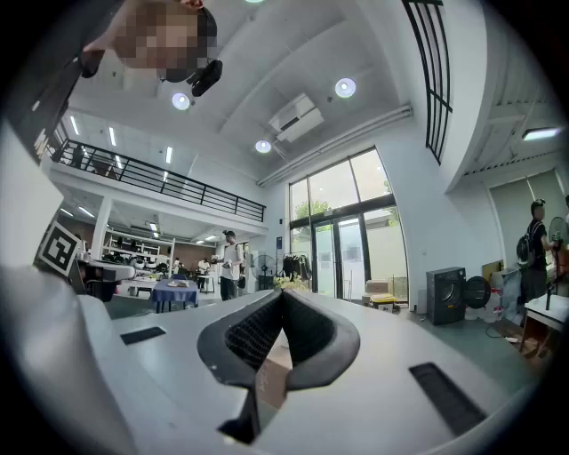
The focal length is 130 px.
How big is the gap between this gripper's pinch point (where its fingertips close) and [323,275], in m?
3.986

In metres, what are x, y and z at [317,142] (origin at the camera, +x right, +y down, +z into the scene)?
(1.149, -2.801, 4.170)

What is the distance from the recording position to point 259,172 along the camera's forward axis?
224.24 inches

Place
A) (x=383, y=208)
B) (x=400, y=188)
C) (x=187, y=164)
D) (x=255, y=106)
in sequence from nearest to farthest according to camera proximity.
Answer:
1. (x=400, y=188)
2. (x=383, y=208)
3. (x=255, y=106)
4. (x=187, y=164)

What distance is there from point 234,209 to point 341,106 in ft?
16.099

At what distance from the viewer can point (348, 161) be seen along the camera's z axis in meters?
3.867

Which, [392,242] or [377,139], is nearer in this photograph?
[392,242]

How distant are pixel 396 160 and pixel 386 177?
0.530m

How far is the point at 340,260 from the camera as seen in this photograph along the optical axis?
3.404m

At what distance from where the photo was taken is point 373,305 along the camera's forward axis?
169.1 centimetres

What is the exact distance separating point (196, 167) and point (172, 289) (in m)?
4.019

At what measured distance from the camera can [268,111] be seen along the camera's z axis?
3.606m

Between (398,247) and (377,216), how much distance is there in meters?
0.935

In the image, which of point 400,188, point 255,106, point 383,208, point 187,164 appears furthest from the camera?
point 187,164

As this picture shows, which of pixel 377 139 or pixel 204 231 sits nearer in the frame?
pixel 377 139

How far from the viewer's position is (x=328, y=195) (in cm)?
410.7

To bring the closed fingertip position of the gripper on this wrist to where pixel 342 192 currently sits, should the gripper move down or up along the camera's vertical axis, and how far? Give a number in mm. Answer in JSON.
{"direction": "up", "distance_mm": 979}

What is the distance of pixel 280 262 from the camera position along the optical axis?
4.403 metres

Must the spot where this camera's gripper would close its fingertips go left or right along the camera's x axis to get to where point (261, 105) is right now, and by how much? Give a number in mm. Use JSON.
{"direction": "left", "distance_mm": 724}

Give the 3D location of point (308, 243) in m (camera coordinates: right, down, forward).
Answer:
(0.744, 0.675, 4.202)

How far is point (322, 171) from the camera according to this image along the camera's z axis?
4.480 metres

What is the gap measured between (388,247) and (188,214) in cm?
524.1

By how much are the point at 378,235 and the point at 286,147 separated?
4419 mm

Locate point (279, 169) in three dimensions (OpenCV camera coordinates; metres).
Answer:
(-0.197, -2.021, 4.811)

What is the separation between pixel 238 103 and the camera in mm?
3313

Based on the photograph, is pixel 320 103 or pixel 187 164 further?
pixel 187 164

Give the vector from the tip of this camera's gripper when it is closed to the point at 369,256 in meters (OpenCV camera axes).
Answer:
(2.119, 0.786, 2.850)
